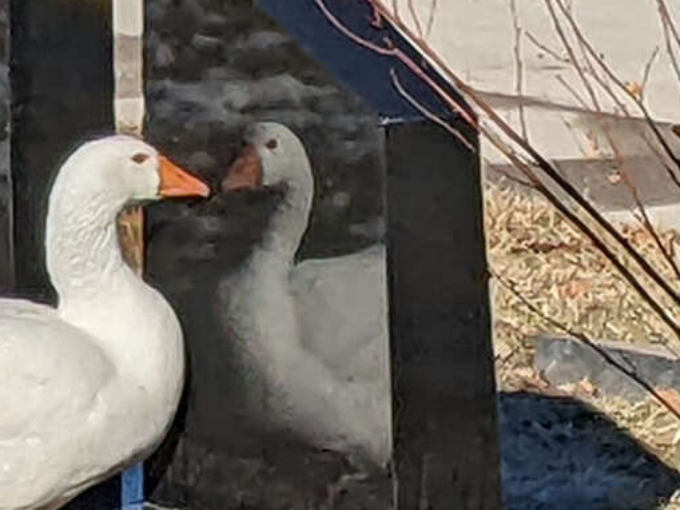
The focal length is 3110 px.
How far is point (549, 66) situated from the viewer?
37.7ft

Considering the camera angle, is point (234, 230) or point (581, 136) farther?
point (581, 136)

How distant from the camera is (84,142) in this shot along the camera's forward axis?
526cm

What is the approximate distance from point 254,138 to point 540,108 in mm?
5695

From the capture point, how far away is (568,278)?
776cm

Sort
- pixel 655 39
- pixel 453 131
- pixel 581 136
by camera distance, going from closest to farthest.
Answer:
pixel 453 131 < pixel 581 136 < pixel 655 39

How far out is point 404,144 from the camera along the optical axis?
15.2 ft

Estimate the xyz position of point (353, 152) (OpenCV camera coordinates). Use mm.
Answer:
(20, -154, 4678)

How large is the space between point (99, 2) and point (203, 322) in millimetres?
593

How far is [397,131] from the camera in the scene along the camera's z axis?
15.1ft

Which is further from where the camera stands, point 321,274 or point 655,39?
point 655,39

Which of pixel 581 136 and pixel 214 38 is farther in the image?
pixel 581 136

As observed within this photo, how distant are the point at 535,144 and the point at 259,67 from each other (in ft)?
15.4

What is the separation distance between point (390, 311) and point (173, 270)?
58cm

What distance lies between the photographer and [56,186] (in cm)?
499

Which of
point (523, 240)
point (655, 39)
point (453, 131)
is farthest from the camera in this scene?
point (655, 39)

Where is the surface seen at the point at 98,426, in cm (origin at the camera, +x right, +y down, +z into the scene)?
(-38, 27, 488)

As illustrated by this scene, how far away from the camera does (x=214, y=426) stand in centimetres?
507

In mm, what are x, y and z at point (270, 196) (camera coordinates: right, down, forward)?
(-108, -90, 4828)

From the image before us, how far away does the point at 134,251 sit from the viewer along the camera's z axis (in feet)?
19.0

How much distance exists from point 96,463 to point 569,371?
224cm

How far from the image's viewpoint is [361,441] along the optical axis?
477 centimetres

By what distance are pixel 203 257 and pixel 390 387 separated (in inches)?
20.7
